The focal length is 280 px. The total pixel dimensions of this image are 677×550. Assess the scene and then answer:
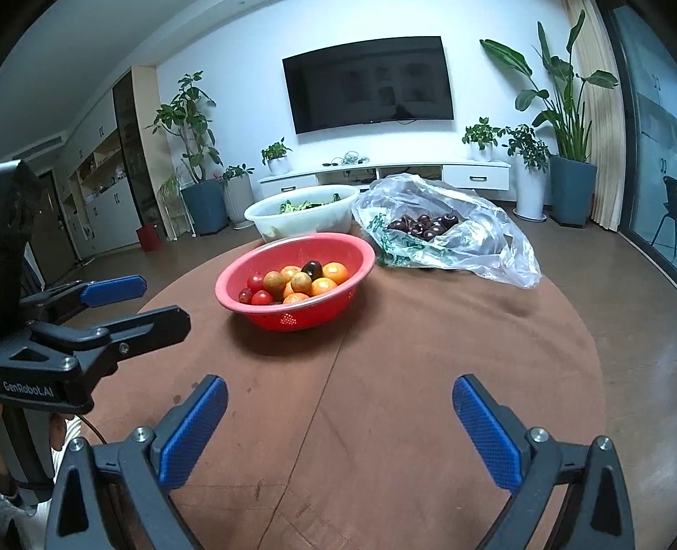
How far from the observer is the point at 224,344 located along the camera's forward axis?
30.2 cm

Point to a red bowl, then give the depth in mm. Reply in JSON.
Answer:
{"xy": [294, 319], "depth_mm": 271}

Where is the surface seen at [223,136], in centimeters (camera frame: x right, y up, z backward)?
(-112.6, 140.1, -230.4)

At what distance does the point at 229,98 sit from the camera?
2.113 m

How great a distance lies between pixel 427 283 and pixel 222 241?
89.33 inches

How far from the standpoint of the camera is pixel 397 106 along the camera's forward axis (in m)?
1.897

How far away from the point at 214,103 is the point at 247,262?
2718 mm

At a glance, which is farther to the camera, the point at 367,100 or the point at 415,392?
the point at 367,100

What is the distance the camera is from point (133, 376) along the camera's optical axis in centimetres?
26.6

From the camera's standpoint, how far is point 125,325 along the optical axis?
95 millimetres

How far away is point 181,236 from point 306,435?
10.694 ft

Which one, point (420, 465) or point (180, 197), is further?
point (180, 197)

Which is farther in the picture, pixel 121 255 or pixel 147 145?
pixel 121 255

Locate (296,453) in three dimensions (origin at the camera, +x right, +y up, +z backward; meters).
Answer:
(-0.032, -0.133, -0.172)

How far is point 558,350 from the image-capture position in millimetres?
206

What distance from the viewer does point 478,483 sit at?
0.411ft

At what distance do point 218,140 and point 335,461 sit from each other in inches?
114.03

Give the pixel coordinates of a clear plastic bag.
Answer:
(486, 243)

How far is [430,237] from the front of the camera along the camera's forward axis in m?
0.386
